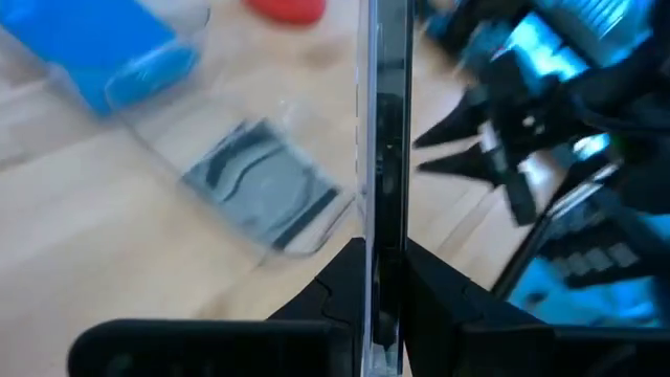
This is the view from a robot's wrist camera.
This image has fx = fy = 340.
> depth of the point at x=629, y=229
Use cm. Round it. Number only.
63
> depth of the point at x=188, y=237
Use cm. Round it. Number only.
37
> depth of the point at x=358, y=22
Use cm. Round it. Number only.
63
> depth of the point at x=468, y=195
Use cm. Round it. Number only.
55
